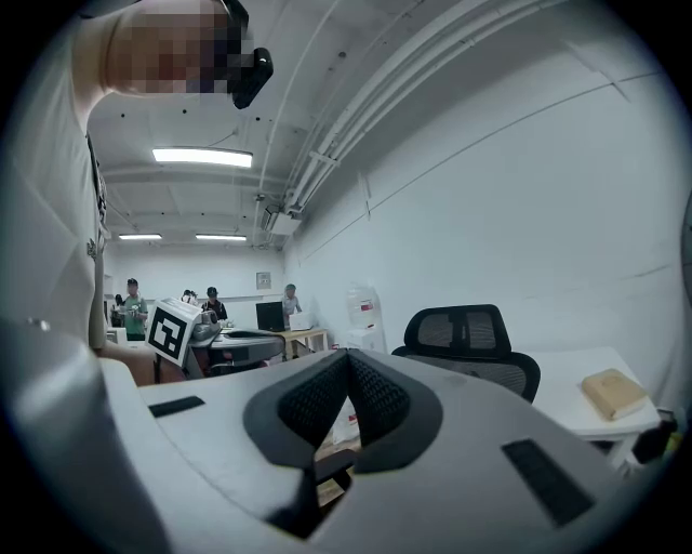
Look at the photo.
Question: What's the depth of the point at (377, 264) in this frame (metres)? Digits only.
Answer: 1.79

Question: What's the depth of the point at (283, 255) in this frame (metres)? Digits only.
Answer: 5.97

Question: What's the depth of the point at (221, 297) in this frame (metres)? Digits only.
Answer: 4.70

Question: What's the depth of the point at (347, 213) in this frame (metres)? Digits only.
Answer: 2.28

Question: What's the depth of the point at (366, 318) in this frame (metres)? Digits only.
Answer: 1.68

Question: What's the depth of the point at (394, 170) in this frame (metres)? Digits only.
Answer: 1.53

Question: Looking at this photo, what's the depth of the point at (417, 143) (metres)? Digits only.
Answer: 1.25

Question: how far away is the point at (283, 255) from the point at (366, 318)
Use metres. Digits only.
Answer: 5.15

